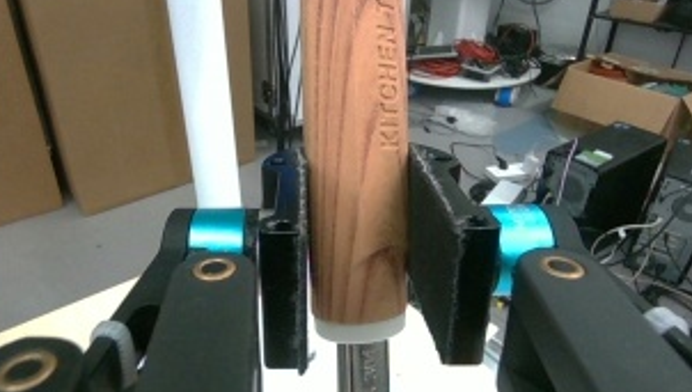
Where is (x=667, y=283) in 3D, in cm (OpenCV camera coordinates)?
(94.5, 25.5, 156.2)

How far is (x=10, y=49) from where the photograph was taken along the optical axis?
1.413 m

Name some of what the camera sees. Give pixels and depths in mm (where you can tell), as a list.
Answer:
- whisk handle [354, 113]
- white pole [198, 58]: 193 mm

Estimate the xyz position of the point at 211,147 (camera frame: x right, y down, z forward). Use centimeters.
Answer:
(-5.6, -2.0, 20.2)

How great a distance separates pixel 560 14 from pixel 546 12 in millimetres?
82

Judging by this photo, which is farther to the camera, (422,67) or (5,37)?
(422,67)

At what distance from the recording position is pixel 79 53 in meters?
1.458

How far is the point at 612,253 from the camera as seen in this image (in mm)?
1585

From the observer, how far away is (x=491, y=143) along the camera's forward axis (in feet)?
7.686

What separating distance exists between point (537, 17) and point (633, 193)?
6.148ft

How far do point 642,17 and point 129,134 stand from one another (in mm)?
2497

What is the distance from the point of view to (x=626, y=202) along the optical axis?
158.7cm

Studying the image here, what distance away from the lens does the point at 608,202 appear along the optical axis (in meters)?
1.518

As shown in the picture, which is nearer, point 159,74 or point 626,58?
point 159,74

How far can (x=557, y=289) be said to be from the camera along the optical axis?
0.065 metres

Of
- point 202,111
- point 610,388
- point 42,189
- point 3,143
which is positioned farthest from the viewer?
point 42,189

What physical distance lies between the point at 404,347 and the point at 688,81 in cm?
242.4

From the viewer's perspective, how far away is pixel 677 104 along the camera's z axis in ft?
6.794
